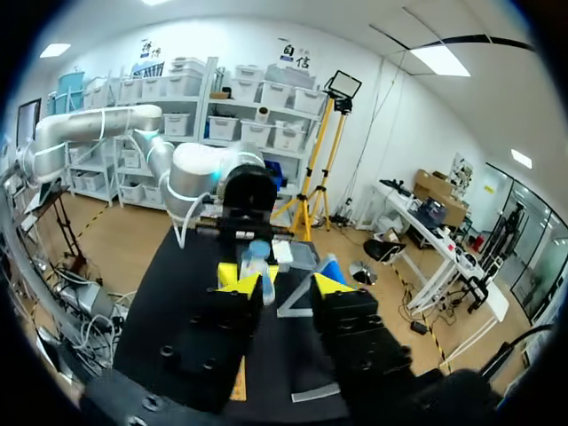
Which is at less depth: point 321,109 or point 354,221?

point 321,109

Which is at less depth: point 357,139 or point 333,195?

point 357,139

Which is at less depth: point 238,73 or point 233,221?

point 233,221

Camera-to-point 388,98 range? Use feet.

6.8

